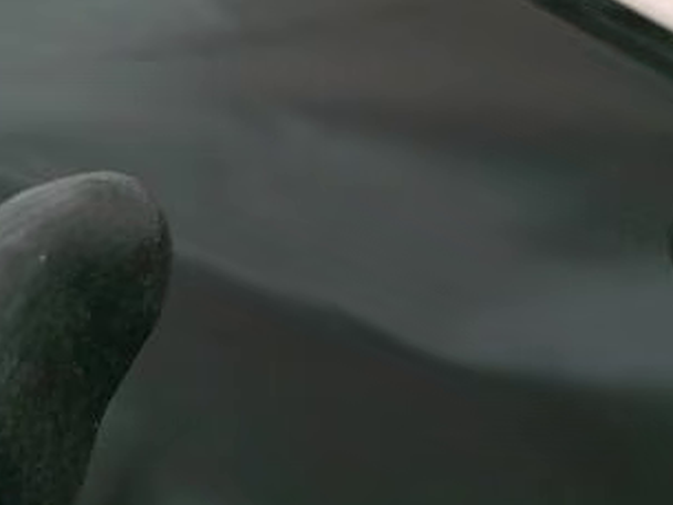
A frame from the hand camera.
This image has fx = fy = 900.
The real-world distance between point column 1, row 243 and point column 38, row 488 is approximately 0.8 inches.
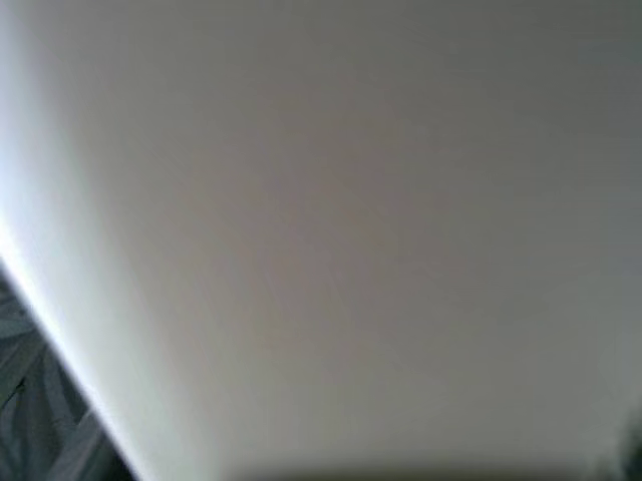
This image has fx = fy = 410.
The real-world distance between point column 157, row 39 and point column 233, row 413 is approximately 1.6 inches.
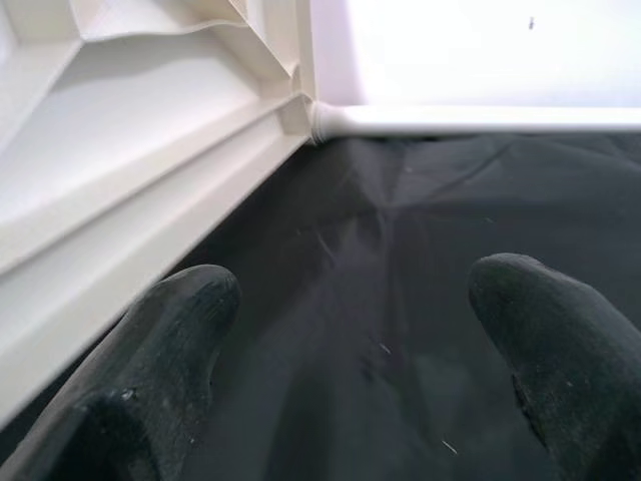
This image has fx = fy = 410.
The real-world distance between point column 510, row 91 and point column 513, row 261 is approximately 19.6 inches.
